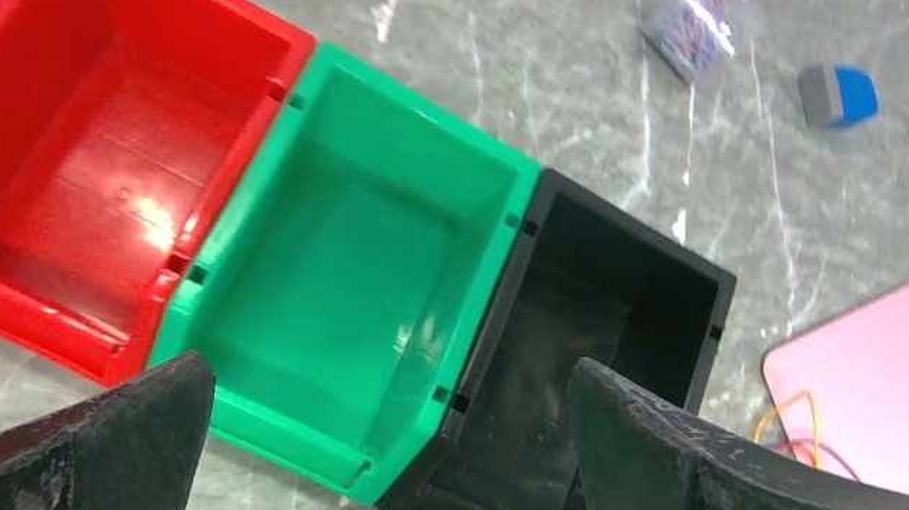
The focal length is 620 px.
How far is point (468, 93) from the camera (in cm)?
39.0
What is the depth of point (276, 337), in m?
0.327
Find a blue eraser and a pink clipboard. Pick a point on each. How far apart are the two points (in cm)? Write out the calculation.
Blue eraser: pixel (836, 89), depth ≈ 44.9 cm
Pink clipboard: pixel (901, 372), depth ≈ 44.0 cm
Gap in the image plane ≈ 21.1 cm
Depth gap = 44.9 - 44.0 = 0.9 cm
Distance = √(gap in the image plane² + depth gap²) = √(21.1² + 0.9²) = 21.1 cm
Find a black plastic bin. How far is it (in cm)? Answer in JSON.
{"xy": [609, 296], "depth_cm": 37.6}
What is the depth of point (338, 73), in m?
0.286
